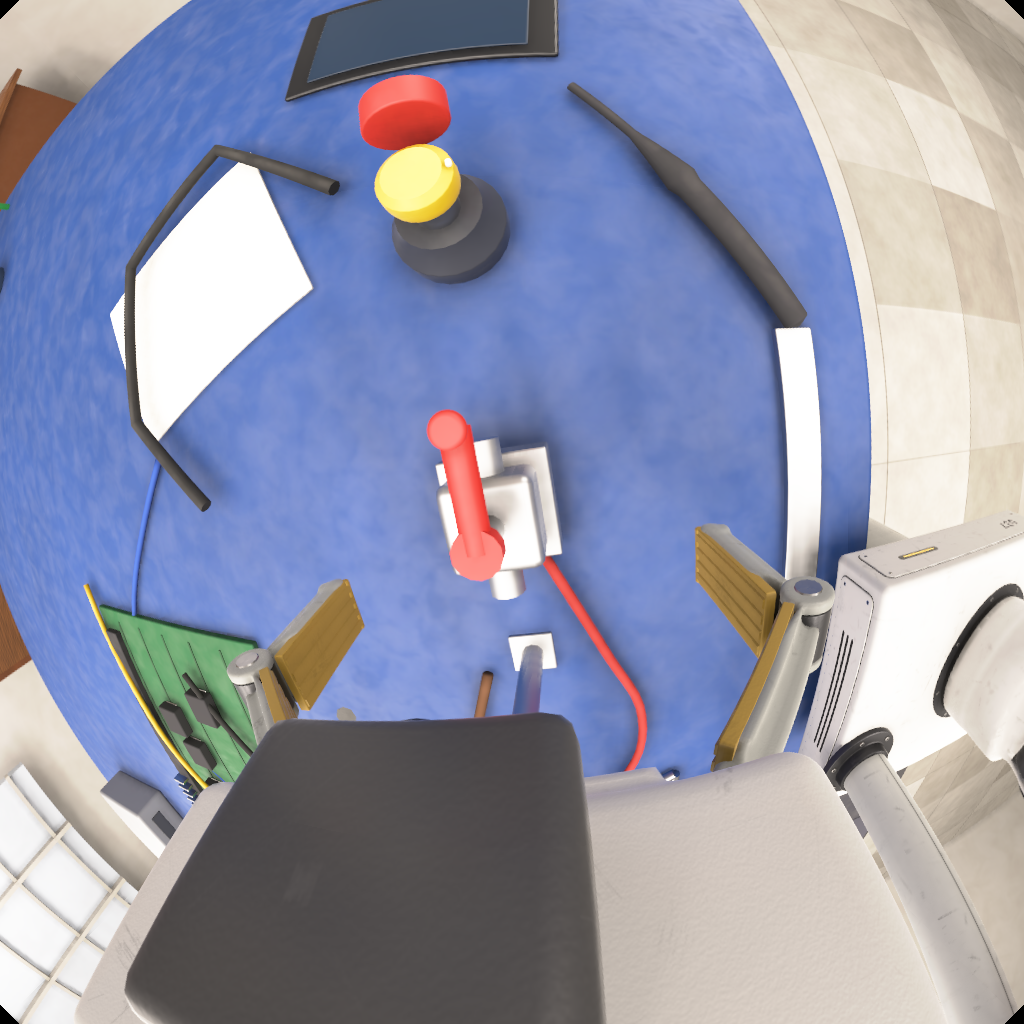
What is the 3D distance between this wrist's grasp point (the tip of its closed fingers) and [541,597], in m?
0.24

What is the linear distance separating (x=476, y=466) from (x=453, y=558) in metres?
0.06

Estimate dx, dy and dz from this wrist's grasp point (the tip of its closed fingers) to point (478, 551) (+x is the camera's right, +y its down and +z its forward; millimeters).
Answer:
(-23, -5, 76)

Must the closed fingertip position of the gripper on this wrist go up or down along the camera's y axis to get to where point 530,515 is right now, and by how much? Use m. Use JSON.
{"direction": "up", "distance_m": 0.026}

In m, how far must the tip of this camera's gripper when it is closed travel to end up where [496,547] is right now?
0.08

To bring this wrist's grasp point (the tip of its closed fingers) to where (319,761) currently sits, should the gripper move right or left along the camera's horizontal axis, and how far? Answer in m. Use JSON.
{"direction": "left", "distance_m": 0.020}

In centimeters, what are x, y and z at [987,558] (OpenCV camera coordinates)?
(43.5, 4.3, 21.4)

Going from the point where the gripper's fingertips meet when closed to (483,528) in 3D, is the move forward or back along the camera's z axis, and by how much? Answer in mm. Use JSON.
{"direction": "forward", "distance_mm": 75}

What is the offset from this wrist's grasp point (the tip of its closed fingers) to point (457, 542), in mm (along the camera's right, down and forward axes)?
(-35, -10, 78)

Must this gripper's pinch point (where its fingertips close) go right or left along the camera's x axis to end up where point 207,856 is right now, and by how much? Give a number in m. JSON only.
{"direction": "left", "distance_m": 0.027}

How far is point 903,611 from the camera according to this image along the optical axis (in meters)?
0.24

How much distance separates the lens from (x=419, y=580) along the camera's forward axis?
40.8 centimetres

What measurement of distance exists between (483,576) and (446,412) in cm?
9.8

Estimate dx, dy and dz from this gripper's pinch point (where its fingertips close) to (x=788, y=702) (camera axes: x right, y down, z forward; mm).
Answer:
(57, 13, -97)

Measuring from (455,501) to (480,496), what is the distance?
1.4 centimetres

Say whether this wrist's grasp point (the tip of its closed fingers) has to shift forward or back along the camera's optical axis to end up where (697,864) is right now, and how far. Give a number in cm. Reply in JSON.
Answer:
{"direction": "back", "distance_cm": 13.9}

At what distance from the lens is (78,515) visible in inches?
18.28

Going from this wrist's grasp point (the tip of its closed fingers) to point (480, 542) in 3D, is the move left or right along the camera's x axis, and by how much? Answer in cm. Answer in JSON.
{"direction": "left", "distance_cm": 2.2}

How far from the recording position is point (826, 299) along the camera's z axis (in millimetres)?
288

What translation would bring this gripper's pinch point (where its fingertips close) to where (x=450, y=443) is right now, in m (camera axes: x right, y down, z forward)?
(-0.036, -0.064, 0.051)
